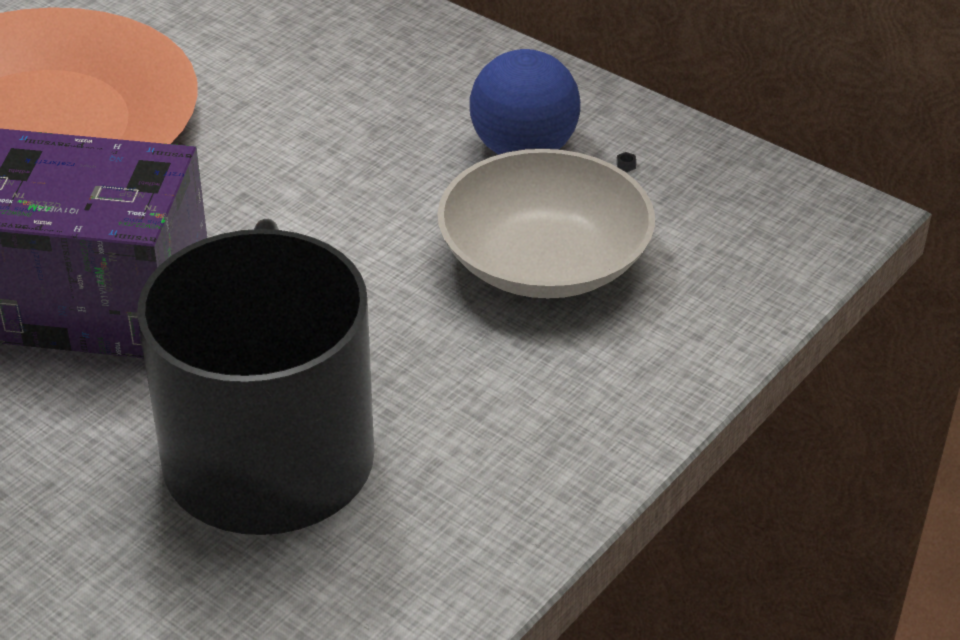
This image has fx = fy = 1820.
Estimate how far from the lens the mug near [268, 423] is. No need to be exact.
0.71 m
Estimate how far from the lens the nut near [626, 161] is. No need to be exact.
0.94 m
Estimate how far from the lens the spot at [44, 217] is. No need to be exact.
0.79 m
